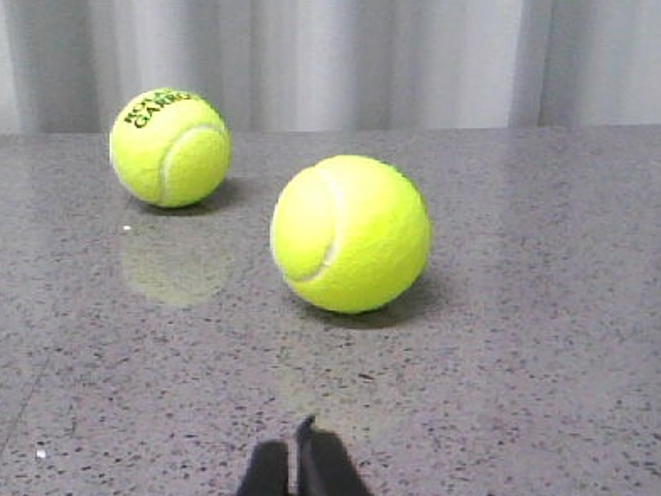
Is the distance from the camera to the plain ball at (351, 231) smaller than the distance from the camera to the spot at (472, 166)? Answer yes or no. Answer: Yes.
Give me the depth of the spot at (402, 220). I need it in cm. Roughly is fine. Answer: About 33 cm.
Could you tell me how far apart the plain ball at (351, 231) and the spot at (386, 333) really are (cm)? Roughly is fine. Answer: About 5 cm.
If I'm looking through this camera, how far away is the spot at (107, 400) (cm)? Roughly is fine. Answer: About 29 cm.
Depth to the spot at (386, 333), please. I need it in cm. Roughly is fine. Answer: About 34 cm.
Using depth, how far is the spot at (472, 166) from the spot at (628, 488) (cm)? Roughly is fine. Answer: About 33 cm.
For this image, determine the depth of the spot at (285, 385). I need it in cm. Roughly is fine. Answer: About 30 cm.
